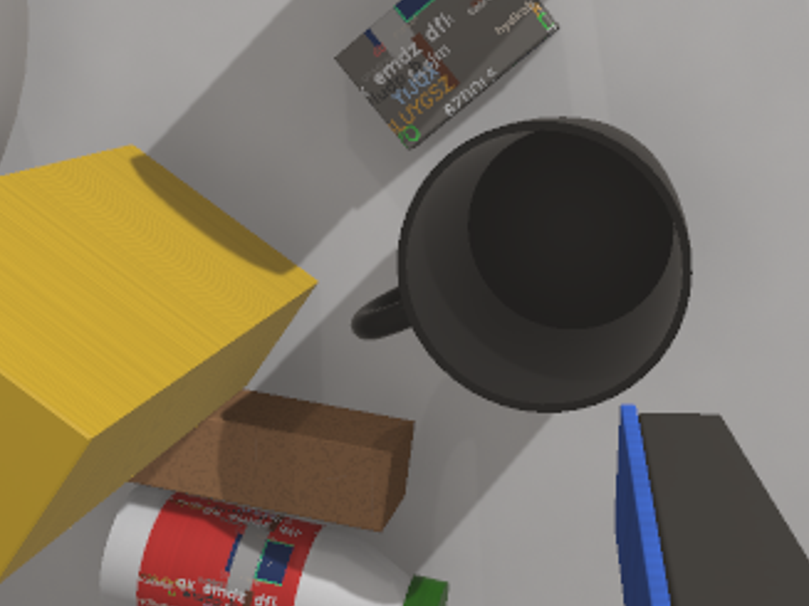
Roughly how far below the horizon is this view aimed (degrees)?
73 deg
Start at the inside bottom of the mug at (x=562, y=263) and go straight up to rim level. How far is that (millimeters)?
83 mm
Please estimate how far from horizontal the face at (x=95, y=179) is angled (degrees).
90 deg
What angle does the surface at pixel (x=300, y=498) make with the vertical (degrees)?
90 deg
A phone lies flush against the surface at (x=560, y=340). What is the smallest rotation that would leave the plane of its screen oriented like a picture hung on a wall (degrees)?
6 deg
